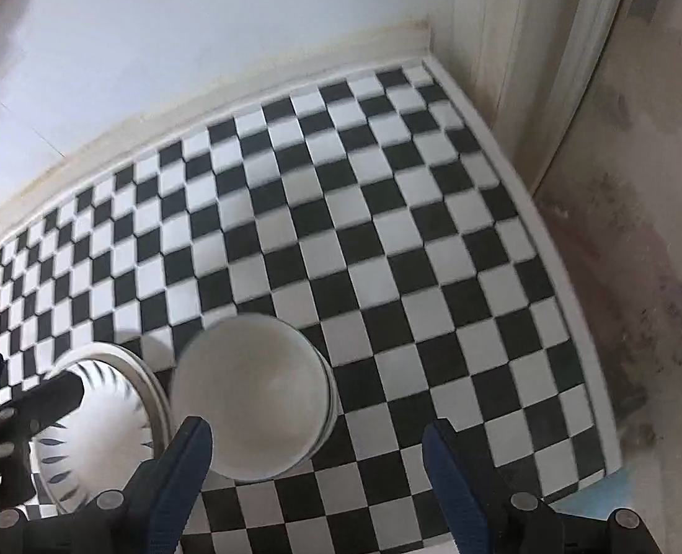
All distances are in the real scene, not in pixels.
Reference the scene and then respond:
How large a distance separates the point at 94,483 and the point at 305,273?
314 mm

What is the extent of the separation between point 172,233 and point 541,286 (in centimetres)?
38.7

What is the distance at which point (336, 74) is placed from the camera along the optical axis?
44.5 cm

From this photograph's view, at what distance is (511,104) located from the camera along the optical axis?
0.480 m

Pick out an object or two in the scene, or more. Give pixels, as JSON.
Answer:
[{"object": "white bowl", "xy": [256, 393]}]

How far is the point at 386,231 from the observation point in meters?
0.363

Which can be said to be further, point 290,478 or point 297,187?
point 297,187

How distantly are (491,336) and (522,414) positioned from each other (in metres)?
0.074

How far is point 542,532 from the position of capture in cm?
6.0

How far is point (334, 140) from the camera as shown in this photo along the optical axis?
1.336ft

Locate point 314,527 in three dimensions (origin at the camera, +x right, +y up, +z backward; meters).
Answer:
(-0.022, -0.215, -0.280)

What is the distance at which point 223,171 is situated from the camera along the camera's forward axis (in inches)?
16.36

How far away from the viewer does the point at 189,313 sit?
0.364 m

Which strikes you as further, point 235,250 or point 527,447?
point 235,250

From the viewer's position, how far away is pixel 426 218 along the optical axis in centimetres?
36.3

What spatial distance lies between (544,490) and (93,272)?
0.542 metres

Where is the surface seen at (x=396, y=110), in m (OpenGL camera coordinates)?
(0.064, 0.194, -0.412)
